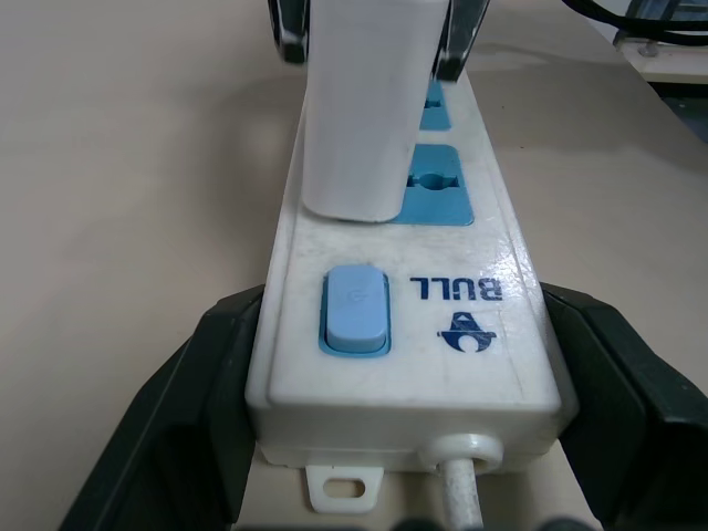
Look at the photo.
**Quick one: depth of the spot at [331, 127]? Round it. Answer in a sentence.**
It's 0.08 meters away.

**Which is at a greater distance from the camera, the spot at [499, 368] or the spot at [120, 321]? Answer in a sentence.**
The spot at [120, 321] lies farther out.

**What depth does the camera see the spot at [206, 240] at? Round it. Tell me briefly.**
Looks like 0.14 meters.

